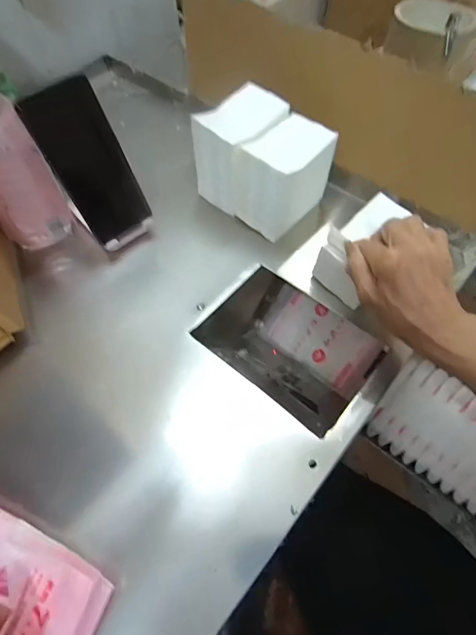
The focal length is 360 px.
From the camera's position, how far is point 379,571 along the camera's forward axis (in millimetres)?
439

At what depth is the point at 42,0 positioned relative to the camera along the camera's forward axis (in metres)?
0.555

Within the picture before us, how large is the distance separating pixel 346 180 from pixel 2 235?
1.438 ft

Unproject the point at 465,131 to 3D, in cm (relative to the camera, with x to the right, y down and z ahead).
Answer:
(22.8, -18.6, 36.3)

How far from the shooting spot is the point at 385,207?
1.298 feet

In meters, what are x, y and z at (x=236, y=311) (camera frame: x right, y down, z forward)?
(-0.002, -0.009, 0.541)

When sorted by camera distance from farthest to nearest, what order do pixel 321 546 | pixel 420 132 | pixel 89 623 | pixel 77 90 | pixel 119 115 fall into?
pixel 119 115
pixel 321 546
pixel 420 132
pixel 77 90
pixel 89 623

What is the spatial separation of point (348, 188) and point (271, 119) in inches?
5.65

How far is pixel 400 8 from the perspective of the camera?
45.1cm

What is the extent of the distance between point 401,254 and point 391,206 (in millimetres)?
121

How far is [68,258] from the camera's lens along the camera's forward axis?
47.4 centimetres

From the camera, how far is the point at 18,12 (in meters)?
0.542

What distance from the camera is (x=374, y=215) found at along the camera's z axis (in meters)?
0.395

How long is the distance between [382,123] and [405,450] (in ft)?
1.242

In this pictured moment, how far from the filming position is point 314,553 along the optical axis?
1.519ft

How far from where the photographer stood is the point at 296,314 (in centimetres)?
53.3

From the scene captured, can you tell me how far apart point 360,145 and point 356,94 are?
0.056 m

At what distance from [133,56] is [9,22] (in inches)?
8.47

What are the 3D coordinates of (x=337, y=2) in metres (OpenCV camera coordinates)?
(0.277, -0.881, 1.013)

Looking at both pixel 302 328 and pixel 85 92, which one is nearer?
pixel 85 92

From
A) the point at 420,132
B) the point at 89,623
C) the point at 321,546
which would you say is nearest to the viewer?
the point at 89,623

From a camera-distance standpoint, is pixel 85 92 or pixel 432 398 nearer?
pixel 85 92
